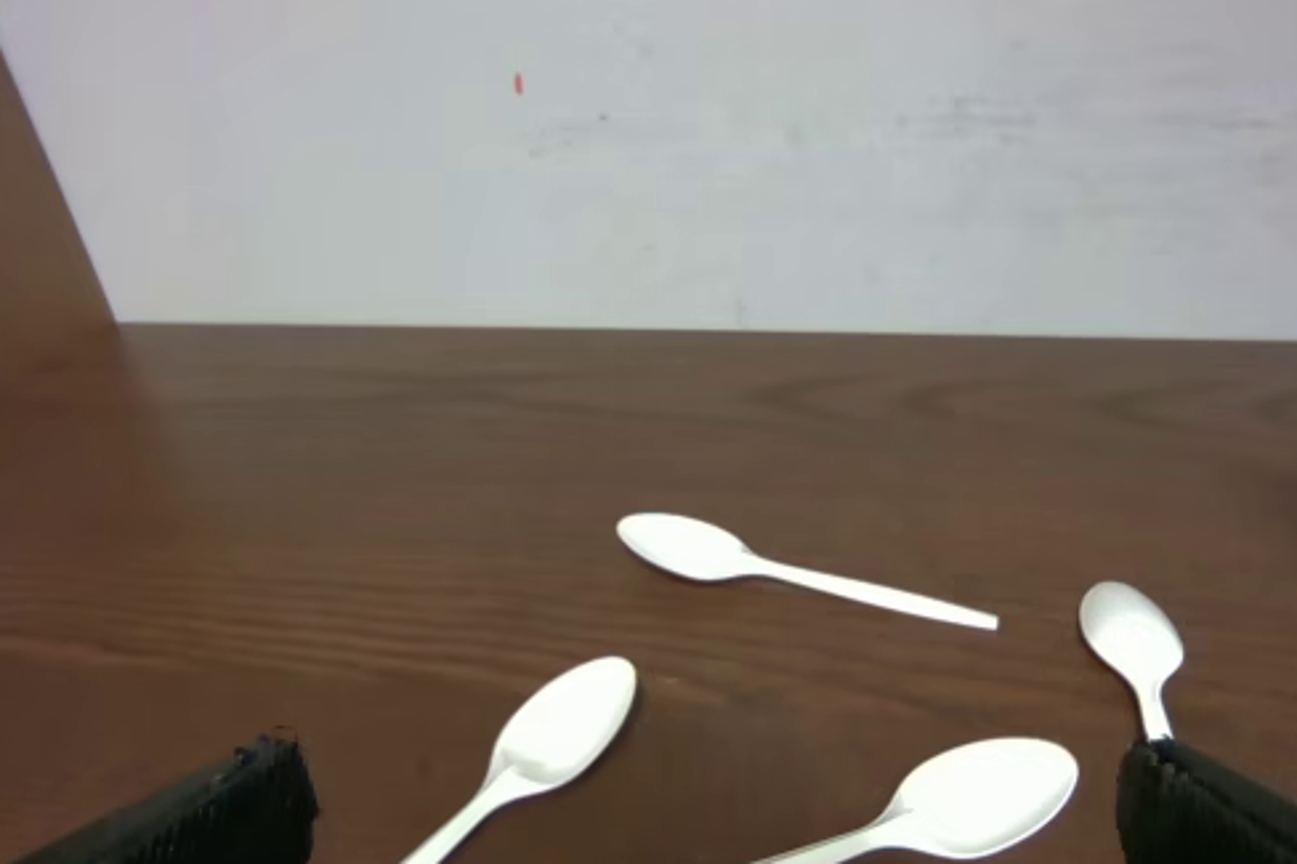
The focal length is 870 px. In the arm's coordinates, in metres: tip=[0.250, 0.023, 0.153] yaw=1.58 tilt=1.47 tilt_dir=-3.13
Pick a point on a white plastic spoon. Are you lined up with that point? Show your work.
White plastic spoon: pixel (559, 729)
Where the gripper would land if lowered straight down: below the picture
Gap right in the picture ≈ -0.055 m
Gap up in the picture ≈ 0.148 m
Picture right, in the arm's axes = (cos(yaw), sin(yaw)) = (cos(1.58), sin(1.58)) = (-0.009, 1.000)
Picture up, in the arm's axes = (-sin(yaw), cos(yaw)) = (-1.000, -0.009)
Move = gap right × picture right + gap up × picture up = -0.055 × (-0.009, 1.000) + 0.148 × (-1.000, -0.009) = (-0.148, -0.056) m
Goal = tip + move = (0.250, 0.023) + (-0.148, -0.056) = (0.102, -0.033) m
Distance to move = √((-0.148)² + (-0.056)²) = 0.158 m
Lined up (within 0.02 m)? 0.158 ≥ 0.02, so no
